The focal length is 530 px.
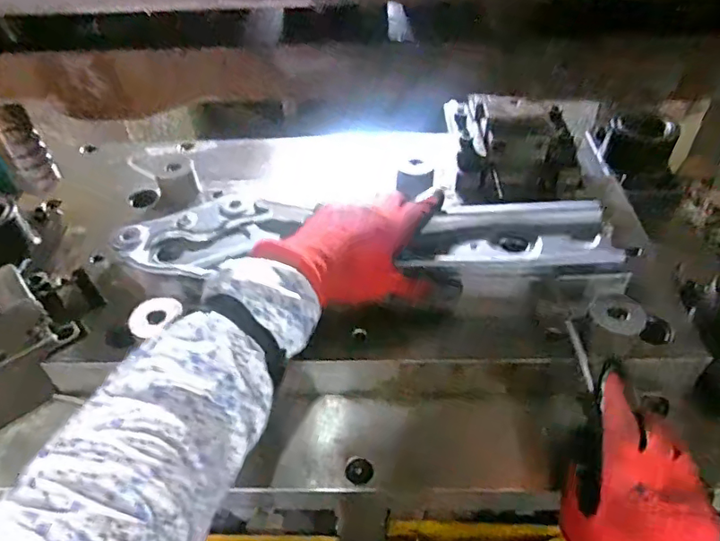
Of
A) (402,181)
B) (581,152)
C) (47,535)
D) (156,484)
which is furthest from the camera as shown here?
(581,152)

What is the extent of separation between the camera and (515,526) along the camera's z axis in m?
0.526

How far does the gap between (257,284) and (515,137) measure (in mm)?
354

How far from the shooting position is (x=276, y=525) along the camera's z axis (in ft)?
1.740

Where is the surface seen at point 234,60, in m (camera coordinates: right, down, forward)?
(-0.059, -0.098, 0.250)

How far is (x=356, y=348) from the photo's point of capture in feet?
1.519

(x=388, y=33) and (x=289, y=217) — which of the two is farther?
(x=289, y=217)

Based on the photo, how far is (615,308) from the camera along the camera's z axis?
40.8 centimetres

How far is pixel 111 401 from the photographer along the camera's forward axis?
266 mm

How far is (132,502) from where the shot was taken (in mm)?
239

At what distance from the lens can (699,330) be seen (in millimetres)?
438

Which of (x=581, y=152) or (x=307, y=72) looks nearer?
(x=307, y=72)

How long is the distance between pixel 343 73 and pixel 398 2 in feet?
0.131

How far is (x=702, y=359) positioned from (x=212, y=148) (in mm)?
618

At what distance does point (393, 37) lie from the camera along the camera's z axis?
0.248m

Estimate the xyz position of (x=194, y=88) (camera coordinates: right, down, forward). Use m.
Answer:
(-0.079, -0.087, 0.254)

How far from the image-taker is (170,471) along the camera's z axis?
0.836 feet

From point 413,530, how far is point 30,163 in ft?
1.505

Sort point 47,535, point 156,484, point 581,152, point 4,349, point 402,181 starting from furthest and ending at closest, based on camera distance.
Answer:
point 581,152
point 402,181
point 4,349
point 156,484
point 47,535

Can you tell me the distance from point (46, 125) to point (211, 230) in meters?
0.612

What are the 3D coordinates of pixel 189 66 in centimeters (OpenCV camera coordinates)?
(-8.0, -9.6, 25.1)

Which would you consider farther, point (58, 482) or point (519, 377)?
point (519, 377)
